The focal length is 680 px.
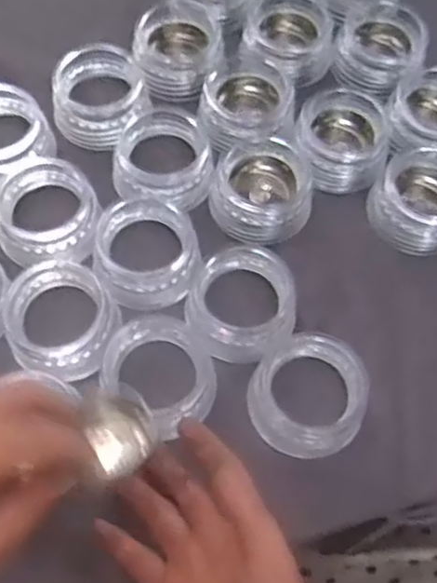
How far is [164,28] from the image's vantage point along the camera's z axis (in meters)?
0.48

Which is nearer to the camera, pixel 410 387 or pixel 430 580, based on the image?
pixel 410 387

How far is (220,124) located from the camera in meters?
0.45

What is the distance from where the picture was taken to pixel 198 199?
0.44 m

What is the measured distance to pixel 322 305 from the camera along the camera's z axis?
1.373 feet

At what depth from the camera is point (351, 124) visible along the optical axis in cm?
45.6

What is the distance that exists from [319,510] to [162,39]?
1.090 feet

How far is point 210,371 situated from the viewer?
0.39m

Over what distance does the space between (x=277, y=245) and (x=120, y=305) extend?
0.11 metres

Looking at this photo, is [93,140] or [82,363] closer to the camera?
[82,363]

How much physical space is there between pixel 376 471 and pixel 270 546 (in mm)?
106

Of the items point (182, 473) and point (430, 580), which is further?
point (430, 580)

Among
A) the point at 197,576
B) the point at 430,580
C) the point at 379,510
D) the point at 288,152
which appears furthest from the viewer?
the point at 430,580

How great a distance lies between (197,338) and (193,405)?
0.04 metres

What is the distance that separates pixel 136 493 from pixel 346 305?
16.8 cm

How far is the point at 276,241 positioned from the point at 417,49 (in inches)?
6.86

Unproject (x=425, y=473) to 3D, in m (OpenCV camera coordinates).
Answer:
(0.114, 0.100, 0.375)

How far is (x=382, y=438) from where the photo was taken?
383mm

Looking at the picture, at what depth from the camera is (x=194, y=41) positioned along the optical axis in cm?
48.6

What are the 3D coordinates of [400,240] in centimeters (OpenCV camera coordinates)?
(11.4, -3.2, 43.3)

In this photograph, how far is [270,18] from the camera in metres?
0.49

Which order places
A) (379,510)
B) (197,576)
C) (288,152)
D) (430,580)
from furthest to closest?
(430,580) > (288,152) > (379,510) > (197,576)

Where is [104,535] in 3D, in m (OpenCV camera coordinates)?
(-0.058, 0.124, 0.343)
